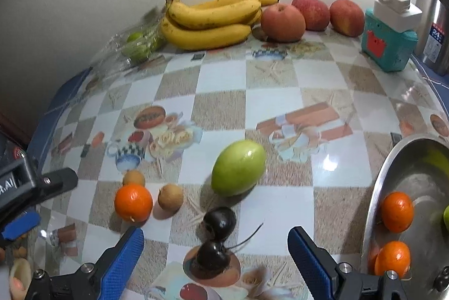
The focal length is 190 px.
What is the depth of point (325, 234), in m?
0.14
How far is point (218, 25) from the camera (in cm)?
23.6
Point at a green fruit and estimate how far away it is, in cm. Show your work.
Pixel: (238, 167)
Edges: (221, 195), (255, 142)
Span in the image = √((255 - 221)² + (195 - 142)²) = 63 px
Physical span ≈ 5.2 cm
Depth = focal length × physical span / span in the image = 190 × 5.2 / 63 = 15.7 cm
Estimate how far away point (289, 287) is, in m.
0.13
